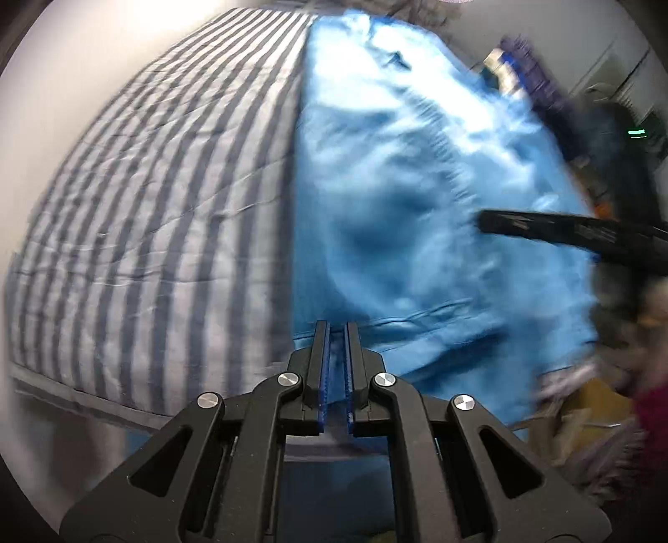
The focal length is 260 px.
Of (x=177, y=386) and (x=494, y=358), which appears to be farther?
(x=494, y=358)

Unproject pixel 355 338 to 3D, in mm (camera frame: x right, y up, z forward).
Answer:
(9, -29, 103)

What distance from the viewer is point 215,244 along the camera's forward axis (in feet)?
0.501

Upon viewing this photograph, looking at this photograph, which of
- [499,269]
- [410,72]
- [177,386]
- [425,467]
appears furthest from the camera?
[410,72]

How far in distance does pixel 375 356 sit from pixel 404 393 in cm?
2.4

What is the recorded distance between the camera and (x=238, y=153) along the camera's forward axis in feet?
0.592

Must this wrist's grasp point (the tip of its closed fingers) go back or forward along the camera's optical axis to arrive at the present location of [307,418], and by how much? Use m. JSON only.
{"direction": "back", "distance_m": 0.066}

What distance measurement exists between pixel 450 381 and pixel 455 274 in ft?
0.265

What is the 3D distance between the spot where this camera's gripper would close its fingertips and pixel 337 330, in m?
0.003

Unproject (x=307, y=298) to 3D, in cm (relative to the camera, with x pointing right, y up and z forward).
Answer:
(-1.5, -1.7, 14.3)

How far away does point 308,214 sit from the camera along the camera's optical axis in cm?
16.4

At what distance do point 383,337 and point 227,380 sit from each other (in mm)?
94

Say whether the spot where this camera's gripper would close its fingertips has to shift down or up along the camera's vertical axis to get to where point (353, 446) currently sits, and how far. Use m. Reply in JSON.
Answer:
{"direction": "down", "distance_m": 0.068}

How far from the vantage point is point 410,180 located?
8.05 inches

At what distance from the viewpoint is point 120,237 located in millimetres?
133

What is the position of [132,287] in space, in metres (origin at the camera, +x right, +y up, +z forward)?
(-0.124, -0.013, 0.124)

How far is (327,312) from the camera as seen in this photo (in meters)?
0.141

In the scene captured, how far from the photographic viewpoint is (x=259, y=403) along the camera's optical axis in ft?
0.211

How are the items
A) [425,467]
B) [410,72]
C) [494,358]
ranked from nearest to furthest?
[425,467] → [494,358] → [410,72]

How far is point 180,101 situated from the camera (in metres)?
0.185

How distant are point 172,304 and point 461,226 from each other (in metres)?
0.226

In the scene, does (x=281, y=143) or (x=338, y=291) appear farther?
(x=281, y=143)

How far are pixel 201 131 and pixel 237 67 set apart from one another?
0.442 feet

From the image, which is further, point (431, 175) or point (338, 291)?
point (431, 175)

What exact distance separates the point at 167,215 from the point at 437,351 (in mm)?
202

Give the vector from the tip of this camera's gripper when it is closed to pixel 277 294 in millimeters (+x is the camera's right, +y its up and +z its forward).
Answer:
(-34, 18, 23)

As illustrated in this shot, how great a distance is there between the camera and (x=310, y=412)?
0.067 m
